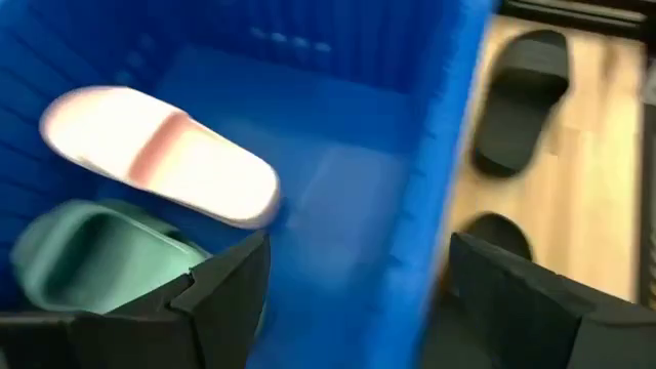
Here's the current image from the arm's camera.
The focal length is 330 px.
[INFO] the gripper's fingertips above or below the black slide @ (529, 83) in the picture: Below.
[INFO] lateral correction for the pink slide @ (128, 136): Left.
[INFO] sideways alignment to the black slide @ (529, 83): 10 inches to the right.
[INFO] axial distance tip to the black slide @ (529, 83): 14 inches.
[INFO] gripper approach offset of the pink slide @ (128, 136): 9 inches.
